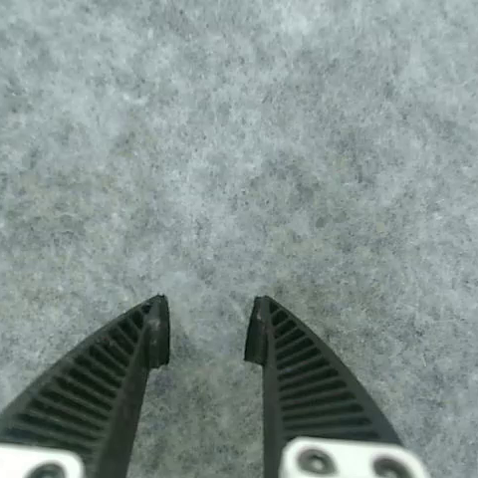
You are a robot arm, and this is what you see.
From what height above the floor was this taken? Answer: approx. 12.7 centimetres
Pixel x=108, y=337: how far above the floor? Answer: approx. 2.0 centimetres
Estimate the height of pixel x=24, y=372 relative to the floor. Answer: approx. 0.0 centimetres
